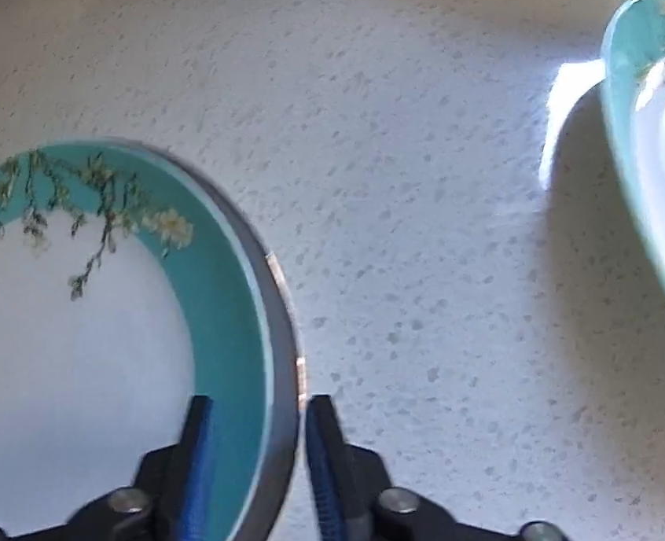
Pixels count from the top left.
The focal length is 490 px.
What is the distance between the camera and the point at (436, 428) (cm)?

About 13.9 centimeters.

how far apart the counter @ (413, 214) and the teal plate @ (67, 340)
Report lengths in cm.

About 13.2 centimeters, straight-line.

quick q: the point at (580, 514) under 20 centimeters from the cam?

Yes.

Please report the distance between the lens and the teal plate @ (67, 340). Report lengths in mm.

Around 157 millimeters.

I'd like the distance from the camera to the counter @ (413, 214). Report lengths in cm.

I'd estimate 16.1 centimeters.

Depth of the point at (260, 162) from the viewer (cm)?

The depth is 17.2 centimeters.

